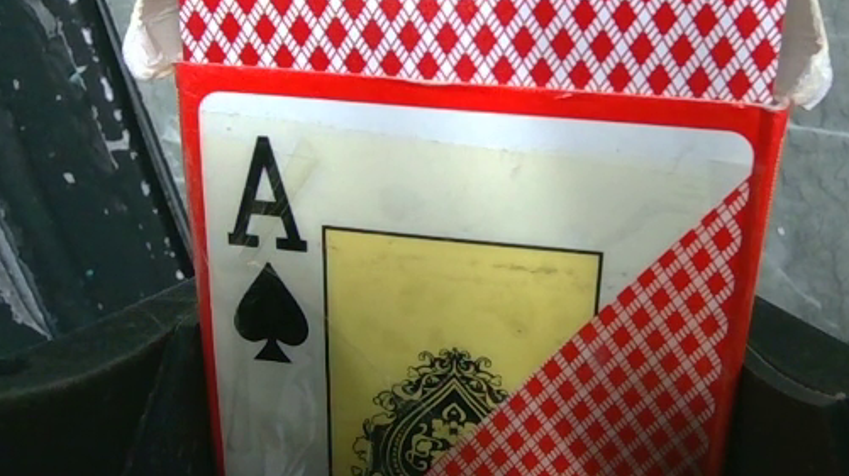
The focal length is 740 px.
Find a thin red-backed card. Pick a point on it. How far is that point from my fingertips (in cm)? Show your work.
Where the fingertips would meet: at (472, 236), depth ≈ 14.9 cm
Thin red-backed card: at (421, 41), depth ≈ 7.5 cm
Ahead = object depth − fingertip depth = 7.5 − 14.9 = -7.4 cm
Right of the fingertips ≈ -0.2 cm
Down from the fingertips ≈ -2.9 cm
Total distance = √(ahead² + right² + down²) = √((-7.4)² + (-0.2)² + (-2.9)²) = 8.0 cm
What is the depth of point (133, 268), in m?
0.311
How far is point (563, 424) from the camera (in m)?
0.085
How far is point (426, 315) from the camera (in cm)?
8.3
